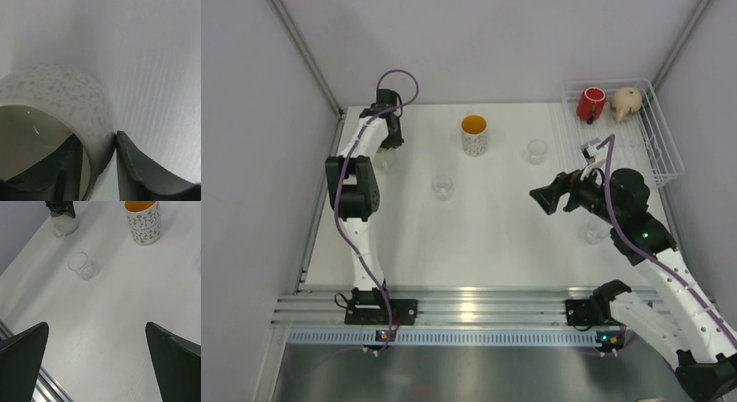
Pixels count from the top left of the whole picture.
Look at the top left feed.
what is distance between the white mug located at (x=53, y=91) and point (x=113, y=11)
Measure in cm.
Approx. 8.9cm.
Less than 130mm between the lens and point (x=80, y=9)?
No.
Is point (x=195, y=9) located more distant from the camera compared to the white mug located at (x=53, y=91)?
Yes.
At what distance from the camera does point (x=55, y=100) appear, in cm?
Approx. 11.3cm.
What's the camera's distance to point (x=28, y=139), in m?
Approx. 0.176m.
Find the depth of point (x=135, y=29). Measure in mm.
Approx. 174mm.
